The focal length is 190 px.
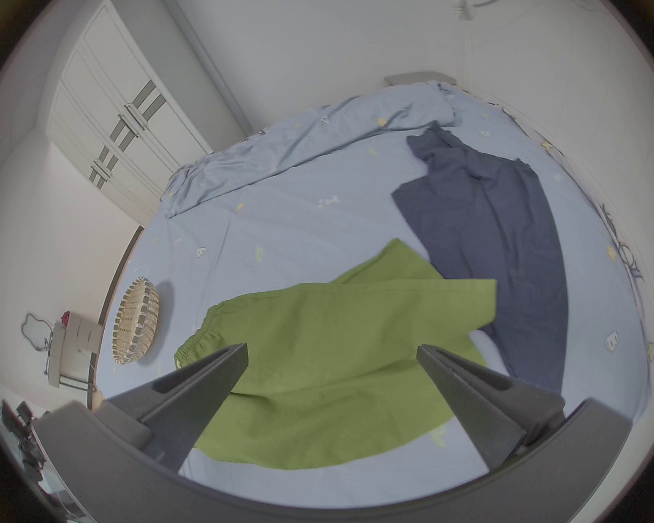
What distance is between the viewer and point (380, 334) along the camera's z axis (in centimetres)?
21.8

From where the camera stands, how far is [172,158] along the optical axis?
3.232ft

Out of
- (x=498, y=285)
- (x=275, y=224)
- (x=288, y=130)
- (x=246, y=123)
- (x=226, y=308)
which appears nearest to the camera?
(x=498, y=285)

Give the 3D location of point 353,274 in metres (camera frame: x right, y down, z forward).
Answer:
(0.043, 0.021, 0.300)

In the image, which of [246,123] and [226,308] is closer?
[226,308]

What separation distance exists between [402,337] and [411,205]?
0.249 meters

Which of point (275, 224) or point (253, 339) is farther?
point (275, 224)

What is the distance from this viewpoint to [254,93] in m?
1.061

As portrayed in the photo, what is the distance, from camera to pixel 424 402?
0.181m

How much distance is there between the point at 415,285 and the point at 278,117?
165.0 centimetres

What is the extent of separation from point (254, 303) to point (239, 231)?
0.780 feet

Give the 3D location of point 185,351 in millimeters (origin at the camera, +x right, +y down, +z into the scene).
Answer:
(-267, 172, 280)

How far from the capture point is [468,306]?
19.1cm

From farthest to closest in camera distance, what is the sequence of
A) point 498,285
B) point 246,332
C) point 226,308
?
point 226,308 → point 246,332 → point 498,285

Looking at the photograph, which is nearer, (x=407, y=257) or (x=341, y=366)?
(x=341, y=366)

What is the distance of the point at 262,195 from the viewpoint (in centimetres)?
53.1

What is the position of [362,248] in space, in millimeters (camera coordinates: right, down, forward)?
(64, -23, 333)

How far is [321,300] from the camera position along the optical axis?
27.6 centimetres

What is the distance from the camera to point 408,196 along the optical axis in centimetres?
34.8

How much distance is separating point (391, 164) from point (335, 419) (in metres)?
0.528

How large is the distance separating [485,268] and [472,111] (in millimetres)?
665

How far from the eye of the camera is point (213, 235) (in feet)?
1.695

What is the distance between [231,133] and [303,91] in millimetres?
631
